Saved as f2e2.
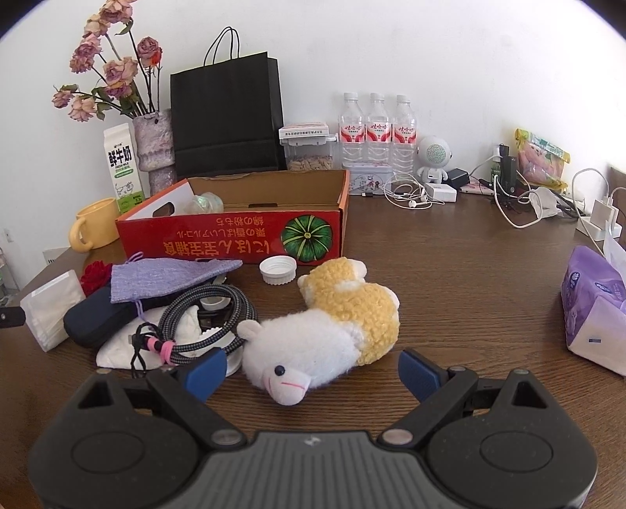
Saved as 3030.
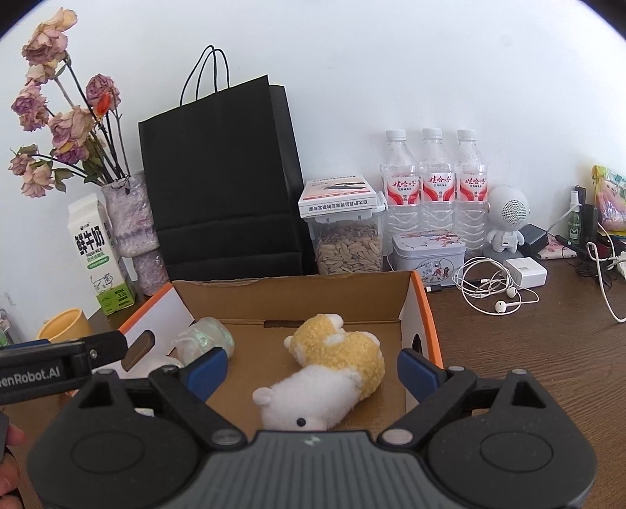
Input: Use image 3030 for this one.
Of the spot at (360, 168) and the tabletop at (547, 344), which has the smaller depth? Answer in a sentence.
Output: The tabletop at (547, 344) is in front.
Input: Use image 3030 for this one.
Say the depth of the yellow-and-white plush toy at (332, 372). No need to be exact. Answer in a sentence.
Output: It's 220 millimetres away.
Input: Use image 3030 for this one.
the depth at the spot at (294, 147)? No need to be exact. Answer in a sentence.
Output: The camera is 447 millimetres from the spot at (294, 147).
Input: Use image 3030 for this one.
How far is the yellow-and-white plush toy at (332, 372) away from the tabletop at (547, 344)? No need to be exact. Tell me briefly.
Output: Roughly 260 millimetres in a straight line.
